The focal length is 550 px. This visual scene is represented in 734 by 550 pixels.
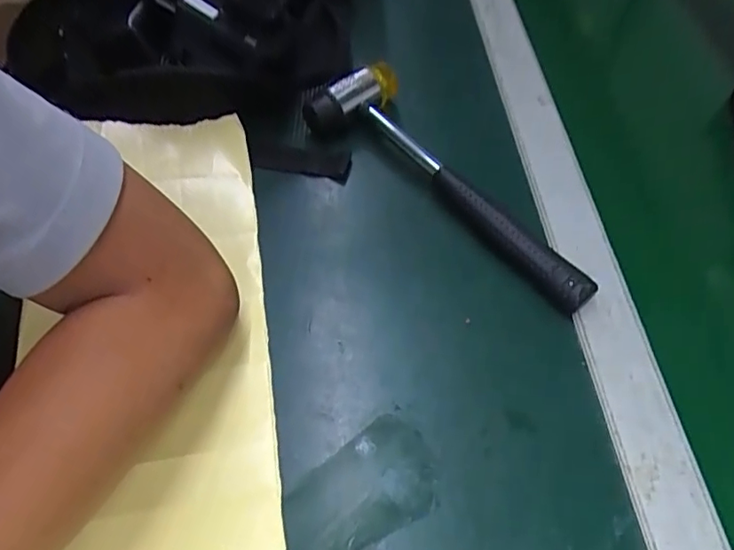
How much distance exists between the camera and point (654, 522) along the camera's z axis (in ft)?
0.92

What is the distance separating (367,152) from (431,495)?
0.27 meters

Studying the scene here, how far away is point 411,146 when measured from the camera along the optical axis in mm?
415

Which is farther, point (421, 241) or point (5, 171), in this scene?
point (421, 241)

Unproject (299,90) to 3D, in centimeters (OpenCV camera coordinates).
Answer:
(-5.3, -14.4, 42.5)

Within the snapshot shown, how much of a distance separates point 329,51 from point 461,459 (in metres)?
0.34

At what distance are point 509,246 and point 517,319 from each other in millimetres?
51

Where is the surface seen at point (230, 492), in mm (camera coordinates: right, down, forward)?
(-73, 116, 290)

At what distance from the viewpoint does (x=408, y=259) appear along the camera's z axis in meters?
0.38

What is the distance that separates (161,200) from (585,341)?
0.26 meters

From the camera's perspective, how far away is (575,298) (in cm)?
34.2

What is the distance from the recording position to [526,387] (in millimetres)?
320

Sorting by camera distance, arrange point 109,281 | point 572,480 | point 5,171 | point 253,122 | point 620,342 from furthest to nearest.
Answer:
point 253,122, point 620,342, point 572,480, point 109,281, point 5,171

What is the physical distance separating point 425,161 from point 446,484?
0.23 m

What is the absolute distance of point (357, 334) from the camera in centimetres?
34.8

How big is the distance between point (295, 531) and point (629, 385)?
0.21 metres

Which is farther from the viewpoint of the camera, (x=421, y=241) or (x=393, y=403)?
(x=421, y=241)

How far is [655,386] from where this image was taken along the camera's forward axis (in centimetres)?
31.7

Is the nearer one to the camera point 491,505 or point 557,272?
point 491,505

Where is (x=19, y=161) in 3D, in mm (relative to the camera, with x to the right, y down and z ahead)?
(-143, -47, 225)

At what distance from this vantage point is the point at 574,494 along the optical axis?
0.950ft

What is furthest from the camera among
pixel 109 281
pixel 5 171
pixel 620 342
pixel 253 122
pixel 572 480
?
pixel 253 122

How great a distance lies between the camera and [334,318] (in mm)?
357
